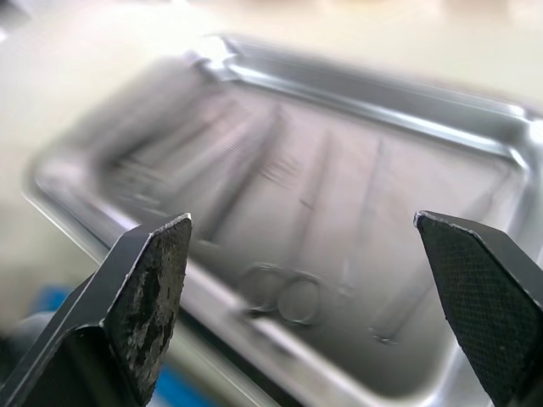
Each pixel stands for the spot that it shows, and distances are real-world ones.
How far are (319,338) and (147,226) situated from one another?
0.359ft

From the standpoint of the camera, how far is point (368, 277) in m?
0.174

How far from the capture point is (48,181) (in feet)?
0.880

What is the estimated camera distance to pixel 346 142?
246mm

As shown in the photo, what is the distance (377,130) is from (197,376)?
0.199 m

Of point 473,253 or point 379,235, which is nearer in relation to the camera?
point 473,253

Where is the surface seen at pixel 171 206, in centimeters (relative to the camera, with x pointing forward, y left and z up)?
(23.1, 6.9, -0.4)

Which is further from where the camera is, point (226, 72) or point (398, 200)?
point (226, 72)

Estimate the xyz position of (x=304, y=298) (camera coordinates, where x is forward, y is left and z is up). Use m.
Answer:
(0.172, -0.017, -0.050)

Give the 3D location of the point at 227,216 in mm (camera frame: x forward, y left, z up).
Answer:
(218, 28, -10)

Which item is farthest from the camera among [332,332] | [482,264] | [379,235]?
[379,235]

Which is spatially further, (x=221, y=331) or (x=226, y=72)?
(x=226, y=72)

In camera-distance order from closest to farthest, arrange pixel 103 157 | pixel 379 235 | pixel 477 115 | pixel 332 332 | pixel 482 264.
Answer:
pixel 482 264, pixel 332 332, pixel 379 235, pixel 477 115, pixel 103 157

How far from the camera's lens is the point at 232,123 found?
285 mm

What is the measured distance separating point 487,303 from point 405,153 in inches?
6.94

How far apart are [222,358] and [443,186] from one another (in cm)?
16.2

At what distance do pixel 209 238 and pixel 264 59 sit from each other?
19.6 centimetres

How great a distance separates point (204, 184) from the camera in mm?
242

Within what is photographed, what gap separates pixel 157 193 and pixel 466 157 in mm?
214

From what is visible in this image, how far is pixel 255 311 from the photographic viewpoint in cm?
17.1

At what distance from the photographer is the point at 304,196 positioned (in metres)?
0.220

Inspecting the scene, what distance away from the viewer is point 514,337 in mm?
60

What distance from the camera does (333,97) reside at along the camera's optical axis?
0.929ft
